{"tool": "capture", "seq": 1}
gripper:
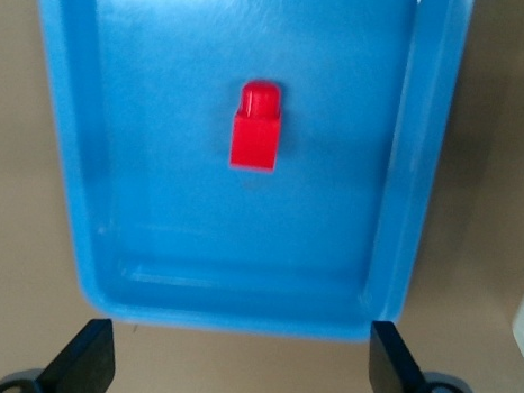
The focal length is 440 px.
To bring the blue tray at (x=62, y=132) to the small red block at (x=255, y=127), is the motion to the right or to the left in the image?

right

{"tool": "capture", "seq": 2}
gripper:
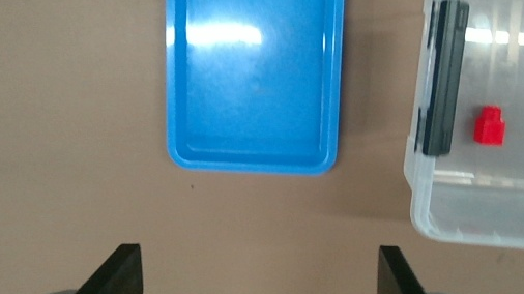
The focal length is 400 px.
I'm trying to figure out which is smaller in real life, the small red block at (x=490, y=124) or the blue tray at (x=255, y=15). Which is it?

small red block

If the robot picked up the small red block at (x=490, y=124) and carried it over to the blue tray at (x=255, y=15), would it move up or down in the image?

up

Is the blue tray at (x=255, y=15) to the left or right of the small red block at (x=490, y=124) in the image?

left

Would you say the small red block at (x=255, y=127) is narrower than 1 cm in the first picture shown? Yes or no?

No

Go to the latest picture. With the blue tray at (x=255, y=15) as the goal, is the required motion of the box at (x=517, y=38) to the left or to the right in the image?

left

